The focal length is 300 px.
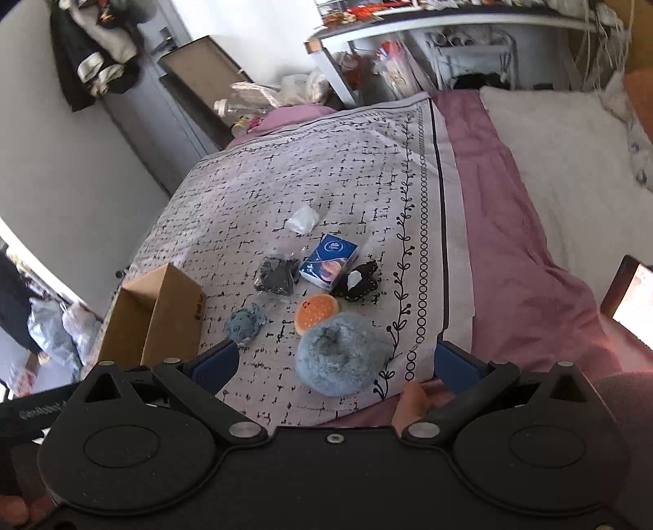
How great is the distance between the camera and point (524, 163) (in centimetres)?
43.0

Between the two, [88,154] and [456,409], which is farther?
[88,154]

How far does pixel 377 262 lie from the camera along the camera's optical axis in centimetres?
40.1

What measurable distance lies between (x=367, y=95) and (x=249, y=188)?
2.138 feet

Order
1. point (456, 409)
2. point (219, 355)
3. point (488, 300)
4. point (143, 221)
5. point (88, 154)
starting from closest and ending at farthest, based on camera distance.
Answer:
point (456, 409)
point (219, 355)
point (488, 300)
point (88, 154)
point (143, 221)

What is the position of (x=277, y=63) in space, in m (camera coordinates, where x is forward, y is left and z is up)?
(1.065, 0.248, 0.871)

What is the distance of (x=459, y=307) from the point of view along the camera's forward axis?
0.327m

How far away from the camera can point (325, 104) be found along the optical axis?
0.933 m

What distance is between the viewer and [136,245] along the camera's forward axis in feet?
5.098

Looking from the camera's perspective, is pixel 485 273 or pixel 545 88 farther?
pixel 545 88

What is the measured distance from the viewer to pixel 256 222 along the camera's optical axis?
0.543m

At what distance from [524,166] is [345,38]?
1.761ft

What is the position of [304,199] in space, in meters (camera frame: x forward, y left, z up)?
(0.535, 0.056, 0.124)

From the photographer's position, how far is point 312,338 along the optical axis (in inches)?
11.35

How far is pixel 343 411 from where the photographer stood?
29.2cm

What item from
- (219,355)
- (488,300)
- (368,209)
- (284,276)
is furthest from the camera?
(368,209)

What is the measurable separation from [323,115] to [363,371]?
31.20 inches

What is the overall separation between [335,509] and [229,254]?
525mm

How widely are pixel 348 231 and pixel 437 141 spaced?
27.8 cm

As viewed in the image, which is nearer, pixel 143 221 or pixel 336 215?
pixel 336 215

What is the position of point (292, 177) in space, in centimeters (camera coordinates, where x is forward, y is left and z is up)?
(61.4, 9.0, 19.1)

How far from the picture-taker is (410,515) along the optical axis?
0.035m

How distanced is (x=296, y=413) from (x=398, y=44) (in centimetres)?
109.3
